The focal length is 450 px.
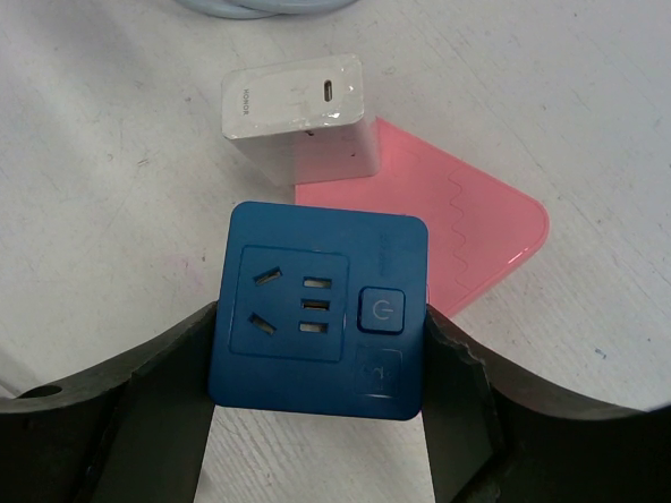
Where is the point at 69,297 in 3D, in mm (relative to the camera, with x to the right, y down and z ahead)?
(-144, 25, 238)

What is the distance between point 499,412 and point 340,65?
0.14 m

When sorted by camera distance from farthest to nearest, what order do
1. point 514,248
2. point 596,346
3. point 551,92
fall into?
1. point 551,92
2. point 596,346
3. point 514,248

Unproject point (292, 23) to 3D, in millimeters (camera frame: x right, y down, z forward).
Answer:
(-26, -137, 270)

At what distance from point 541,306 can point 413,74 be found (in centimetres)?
15.1

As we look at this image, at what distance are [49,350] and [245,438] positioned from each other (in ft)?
0.38

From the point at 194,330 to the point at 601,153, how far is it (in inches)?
9.60

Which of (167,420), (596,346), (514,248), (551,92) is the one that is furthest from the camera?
(551,92)

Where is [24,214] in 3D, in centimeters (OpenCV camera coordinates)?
(-17.4, -2.1, 24.8)

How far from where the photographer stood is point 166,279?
240mm

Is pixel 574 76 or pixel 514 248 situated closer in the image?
pixel 514 248

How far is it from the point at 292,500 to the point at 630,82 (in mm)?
300

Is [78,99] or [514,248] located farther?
[78,99]

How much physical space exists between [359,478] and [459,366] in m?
0.15

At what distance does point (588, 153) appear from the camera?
0.824 feet

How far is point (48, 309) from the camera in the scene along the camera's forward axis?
23.7cm

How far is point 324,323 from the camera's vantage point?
12.1 cm

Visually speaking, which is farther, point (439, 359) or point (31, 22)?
point (31, 22)

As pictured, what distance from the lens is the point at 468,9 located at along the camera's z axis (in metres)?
0.27

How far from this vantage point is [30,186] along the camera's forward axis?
9.90 inches

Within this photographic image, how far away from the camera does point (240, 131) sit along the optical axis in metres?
0.17

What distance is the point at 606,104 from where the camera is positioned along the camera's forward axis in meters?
0.26

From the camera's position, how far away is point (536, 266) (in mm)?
238
